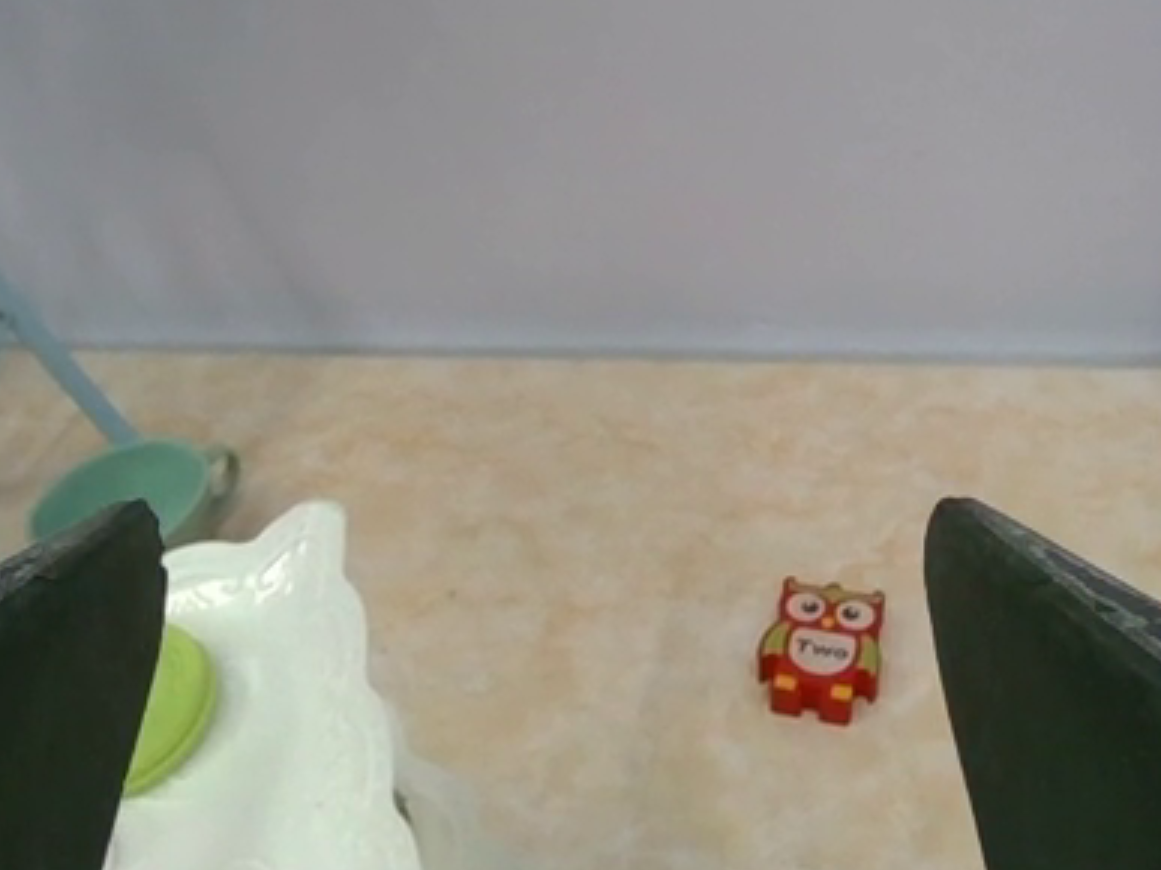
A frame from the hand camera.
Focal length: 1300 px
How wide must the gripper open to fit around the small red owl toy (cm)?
5.4

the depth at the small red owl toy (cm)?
58.7

